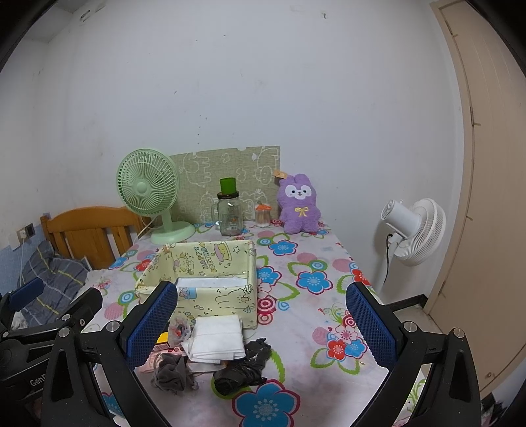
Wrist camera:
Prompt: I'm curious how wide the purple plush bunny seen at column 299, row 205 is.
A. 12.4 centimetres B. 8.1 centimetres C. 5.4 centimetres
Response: A

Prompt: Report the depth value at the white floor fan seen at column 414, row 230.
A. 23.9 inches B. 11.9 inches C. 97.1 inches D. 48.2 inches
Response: A

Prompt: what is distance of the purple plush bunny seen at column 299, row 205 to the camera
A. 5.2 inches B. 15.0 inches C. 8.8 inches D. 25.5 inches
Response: D

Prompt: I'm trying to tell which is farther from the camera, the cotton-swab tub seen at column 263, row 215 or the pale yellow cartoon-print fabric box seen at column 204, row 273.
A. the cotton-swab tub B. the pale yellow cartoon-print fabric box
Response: A

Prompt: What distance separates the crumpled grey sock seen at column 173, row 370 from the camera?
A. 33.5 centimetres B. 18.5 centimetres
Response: B

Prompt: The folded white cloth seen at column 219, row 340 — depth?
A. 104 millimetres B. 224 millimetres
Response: B

